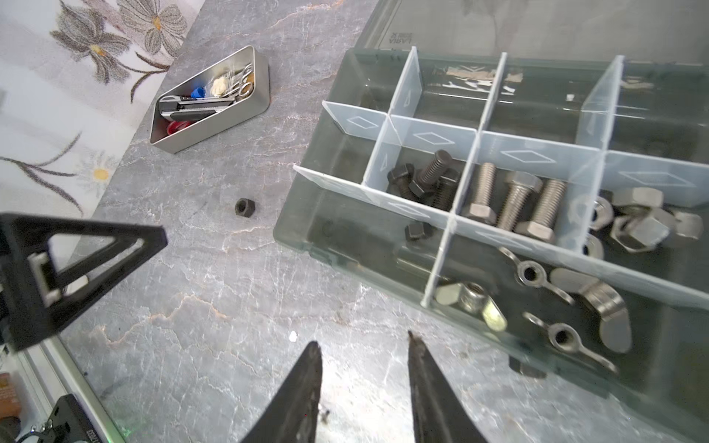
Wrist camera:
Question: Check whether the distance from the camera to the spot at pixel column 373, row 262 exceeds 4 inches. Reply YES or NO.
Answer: YES

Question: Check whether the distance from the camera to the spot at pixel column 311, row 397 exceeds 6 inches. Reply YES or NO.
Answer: NO

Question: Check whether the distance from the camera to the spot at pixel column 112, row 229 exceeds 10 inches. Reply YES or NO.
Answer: NO

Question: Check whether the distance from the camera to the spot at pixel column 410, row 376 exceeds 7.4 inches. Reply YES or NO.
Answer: NO

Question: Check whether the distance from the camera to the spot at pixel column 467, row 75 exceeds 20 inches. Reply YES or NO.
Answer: NO

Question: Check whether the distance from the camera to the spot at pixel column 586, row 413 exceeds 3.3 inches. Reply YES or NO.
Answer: YES

